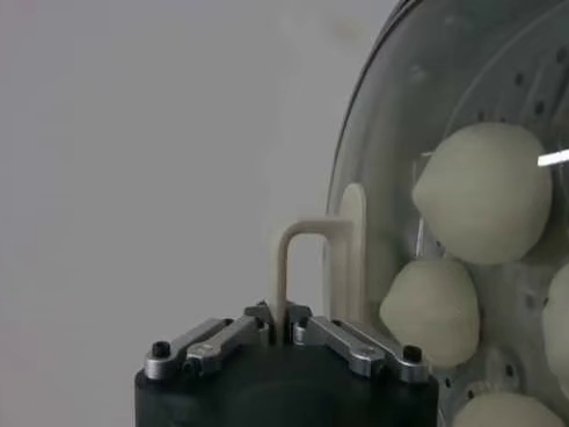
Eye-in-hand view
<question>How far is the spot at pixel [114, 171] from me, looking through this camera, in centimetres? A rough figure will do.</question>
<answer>Maybe 50 centimetres.</answer>
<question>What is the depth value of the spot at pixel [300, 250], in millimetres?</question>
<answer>It's about 523 millimetres away.</answer>
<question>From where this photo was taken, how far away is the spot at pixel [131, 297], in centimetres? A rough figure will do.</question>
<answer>I'd say 48 centimetres.</answer>
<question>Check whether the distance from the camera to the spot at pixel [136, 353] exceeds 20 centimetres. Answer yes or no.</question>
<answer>yes</answer>
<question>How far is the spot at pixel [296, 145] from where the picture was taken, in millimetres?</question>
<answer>533 millimetres from the camera.</answer>
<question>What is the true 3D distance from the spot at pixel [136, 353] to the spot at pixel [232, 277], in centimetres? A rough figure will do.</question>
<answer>Somewhere around 16 centimetres.</answer>
